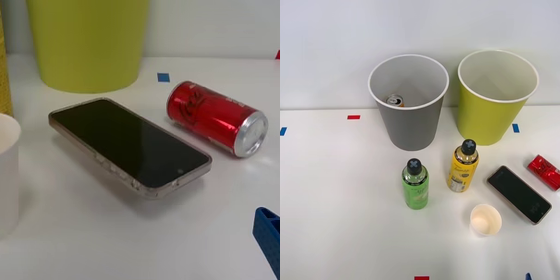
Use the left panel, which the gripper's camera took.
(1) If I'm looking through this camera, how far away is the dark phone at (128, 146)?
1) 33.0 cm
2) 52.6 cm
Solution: 1
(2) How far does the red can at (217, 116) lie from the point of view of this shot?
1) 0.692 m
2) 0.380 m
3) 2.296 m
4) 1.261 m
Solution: 2
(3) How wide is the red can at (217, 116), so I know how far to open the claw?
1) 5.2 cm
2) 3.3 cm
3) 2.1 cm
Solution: 1
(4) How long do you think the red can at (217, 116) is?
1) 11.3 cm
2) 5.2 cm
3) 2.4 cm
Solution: 1
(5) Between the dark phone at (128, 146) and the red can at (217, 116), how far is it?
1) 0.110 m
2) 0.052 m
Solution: 1
